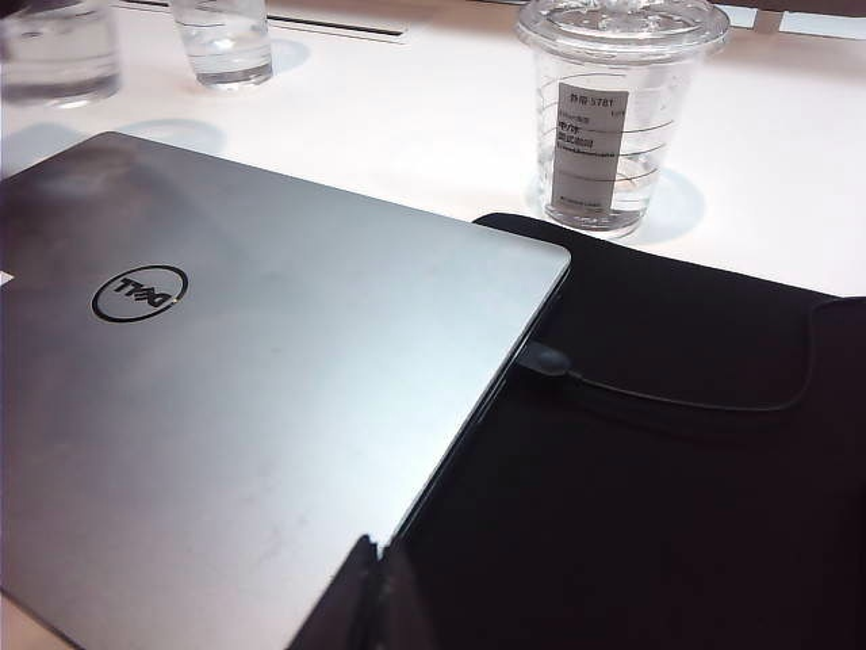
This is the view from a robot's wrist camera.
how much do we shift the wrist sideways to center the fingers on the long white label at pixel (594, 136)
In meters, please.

Approximately 0.076 m right.

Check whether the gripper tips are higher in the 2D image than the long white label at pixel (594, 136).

No.

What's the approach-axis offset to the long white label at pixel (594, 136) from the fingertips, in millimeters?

Looks like 232 mm.

